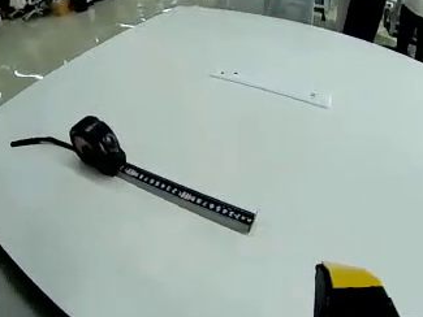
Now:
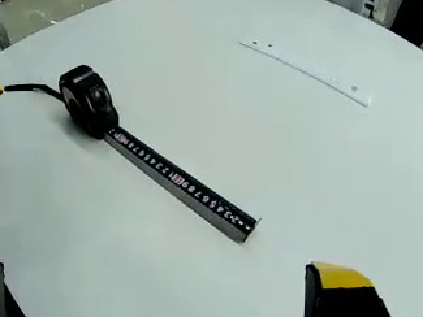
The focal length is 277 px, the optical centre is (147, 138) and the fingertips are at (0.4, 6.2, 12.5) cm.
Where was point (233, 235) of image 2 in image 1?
[238, 228]
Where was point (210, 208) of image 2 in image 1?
[216, 212]
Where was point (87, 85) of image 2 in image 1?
[98, 132]
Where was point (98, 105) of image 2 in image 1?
[109, 148]
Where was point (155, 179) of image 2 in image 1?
[167, 199]
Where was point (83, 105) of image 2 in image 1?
[97, 149]
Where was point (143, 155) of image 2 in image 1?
[154, 182]
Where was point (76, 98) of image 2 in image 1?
[89, 144]
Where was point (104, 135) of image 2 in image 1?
[117, 172]
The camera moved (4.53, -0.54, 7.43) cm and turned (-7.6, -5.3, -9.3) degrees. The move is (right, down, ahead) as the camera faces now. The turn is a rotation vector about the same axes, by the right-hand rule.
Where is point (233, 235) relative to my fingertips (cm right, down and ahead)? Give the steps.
In image 1: (238, 228)
Lens distortion: too large to triangulate
Depth: about 26.3 cm
Right of the camera: about 8.8 cm
Down from the camera: about 10.0 cm
From the fingertips = (right, down, depth) - fingertips = (8.8, 10.0, 26.3) - (0.4, 6.2, 12.5) = (8.4, 3.8, 13.8) cm
Would the fingertips close on that exact spot? no
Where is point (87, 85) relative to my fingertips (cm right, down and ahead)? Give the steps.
In image 1: (98, 132)
Lens distortion: small
Corrected for the turn = (98, 132) rotated by (7.6, 5.3, 9.3) degrees = (128, 90)
Shift in x = 128 - 87 = 41 px
Pixels from centre = 128 - 147 = -19 px
Depth = (focal length * move right - pixels from centre * move ahead) / shift = (277 * 4.53 - (-19) * 7.43) / 41 = (1254.81 - (-141.17)) / 41 = 1395.98 / 41 = 34.0 cm
Right of the camera: about -7.5 cm
Down from the camera: about -6.7 cm
From the fingertips = (right, down, depth) - fingertips = (-7.5, -6.7, 34.0) - (0.4, 6.2, 12.5) = (-7.9, -12.9, 21.5) cm
Would the fingertips close on that exact spot? no
